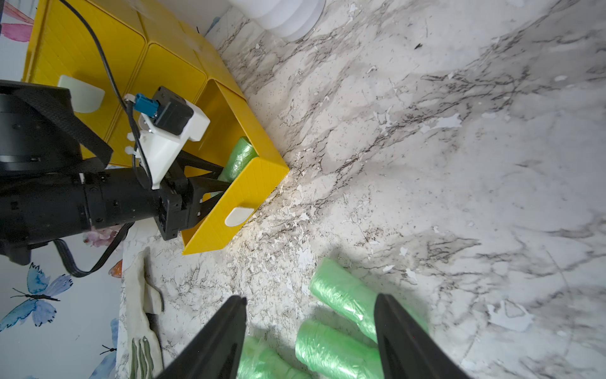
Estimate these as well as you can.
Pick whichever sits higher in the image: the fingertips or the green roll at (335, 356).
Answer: The fingertips
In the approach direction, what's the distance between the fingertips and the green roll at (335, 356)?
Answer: 5.1 cm
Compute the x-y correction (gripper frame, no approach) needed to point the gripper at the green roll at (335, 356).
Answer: Right by 2.8 cm, down by 13.4 cm
